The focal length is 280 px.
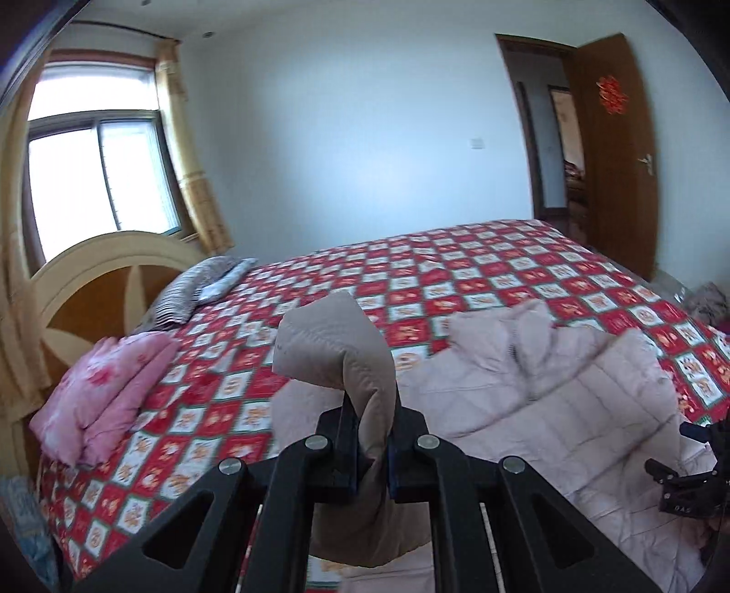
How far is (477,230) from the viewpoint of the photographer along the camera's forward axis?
118.6 centimetres

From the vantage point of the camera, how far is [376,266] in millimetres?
1038

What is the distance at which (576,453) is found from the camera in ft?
0.78

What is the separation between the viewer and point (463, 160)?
1.87m

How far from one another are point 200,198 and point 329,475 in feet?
6.38

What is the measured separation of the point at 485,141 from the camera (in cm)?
177.0

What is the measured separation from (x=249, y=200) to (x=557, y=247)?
7.377ft

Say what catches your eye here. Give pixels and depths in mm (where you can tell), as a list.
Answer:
- wooden headboard (91, 269)
- striped pillow (192, 292): 1091 mm
- folded pink blanket (101, 392)

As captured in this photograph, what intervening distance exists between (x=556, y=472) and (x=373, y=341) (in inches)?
11.30

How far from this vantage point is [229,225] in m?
2.21

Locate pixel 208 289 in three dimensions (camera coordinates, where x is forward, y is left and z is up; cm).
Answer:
(114.5, 73.4, 11.5)

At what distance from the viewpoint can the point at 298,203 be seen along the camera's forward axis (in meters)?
2.11

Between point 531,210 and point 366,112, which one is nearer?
point 366,112

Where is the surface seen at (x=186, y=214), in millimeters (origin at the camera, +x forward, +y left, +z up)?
(1542, 1238, 685)

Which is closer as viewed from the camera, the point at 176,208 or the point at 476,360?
the point at 476,360

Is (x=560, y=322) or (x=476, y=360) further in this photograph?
(x=560, y=322)

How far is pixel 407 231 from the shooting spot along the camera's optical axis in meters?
2.18

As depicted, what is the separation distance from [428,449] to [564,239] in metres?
1.18
